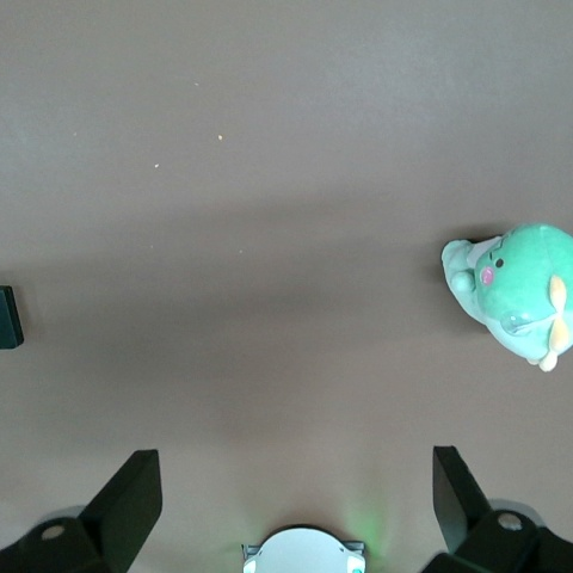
- fingertips—the plush at x=524, y=281 distance? No need to be exact. Reply in plain English.
- The gap is 29 centimeters.
